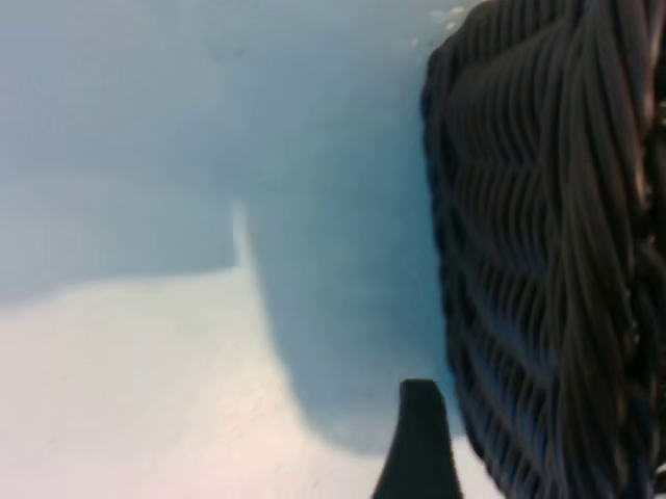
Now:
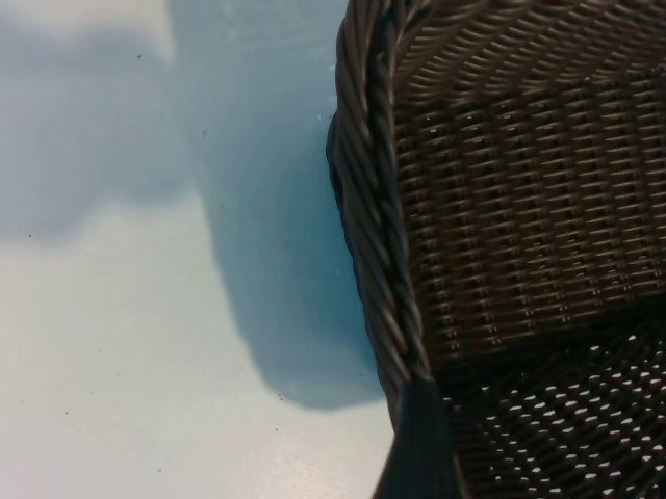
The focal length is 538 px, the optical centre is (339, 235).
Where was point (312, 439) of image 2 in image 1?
out of view
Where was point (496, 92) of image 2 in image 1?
out of view
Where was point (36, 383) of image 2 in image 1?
out of view
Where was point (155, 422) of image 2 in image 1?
out of view
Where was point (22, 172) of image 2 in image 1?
out of view
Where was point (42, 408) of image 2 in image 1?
out of view
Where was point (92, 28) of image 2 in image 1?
out of view
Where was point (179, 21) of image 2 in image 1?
out of view
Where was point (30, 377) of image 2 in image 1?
out of view
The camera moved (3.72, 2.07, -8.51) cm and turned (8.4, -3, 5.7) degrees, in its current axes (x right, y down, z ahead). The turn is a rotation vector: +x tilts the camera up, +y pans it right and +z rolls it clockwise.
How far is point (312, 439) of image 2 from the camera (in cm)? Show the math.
In image 1: out of view, so can't triangulate
Estimated depth ≈ 22.1 cm
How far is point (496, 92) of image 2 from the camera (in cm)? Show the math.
In image 1: out of view, so can't triangulate
Estimated depth ≈ 22.1 cm
